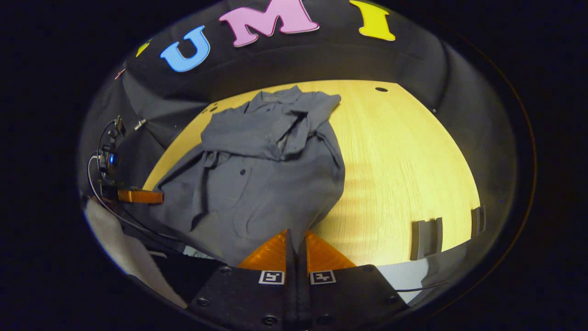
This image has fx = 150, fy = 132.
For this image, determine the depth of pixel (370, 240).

174 millimeters

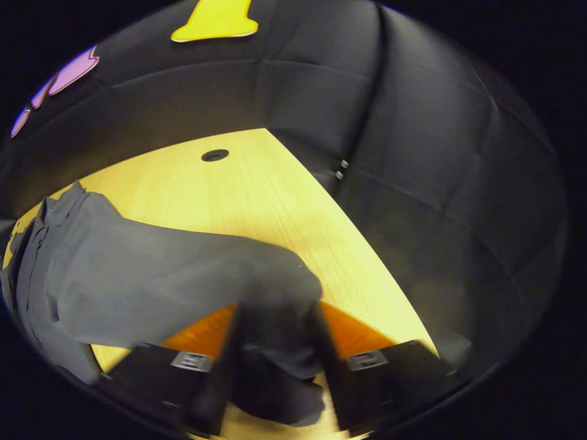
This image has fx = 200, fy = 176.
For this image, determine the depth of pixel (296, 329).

124 millimeters

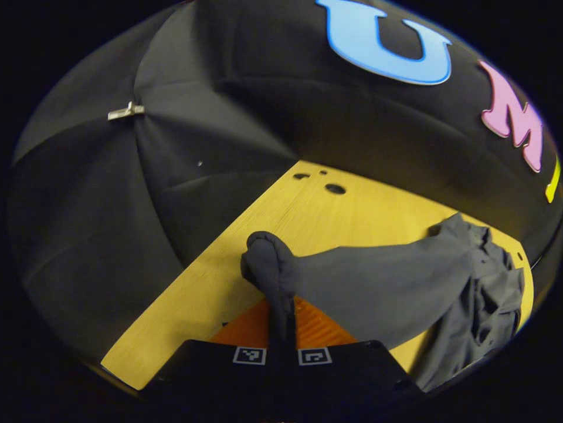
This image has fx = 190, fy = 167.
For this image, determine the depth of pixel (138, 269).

421 millimeters

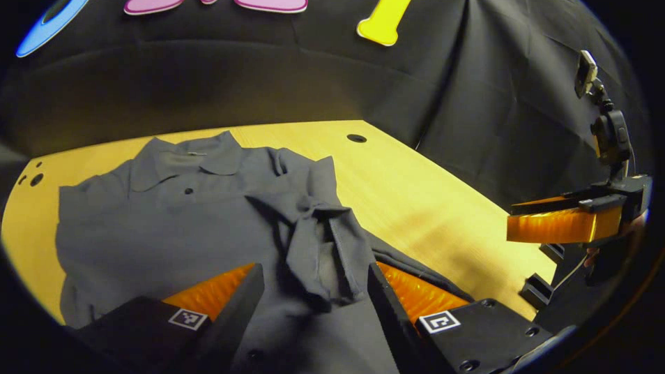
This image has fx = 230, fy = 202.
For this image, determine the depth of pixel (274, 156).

368 millimeters

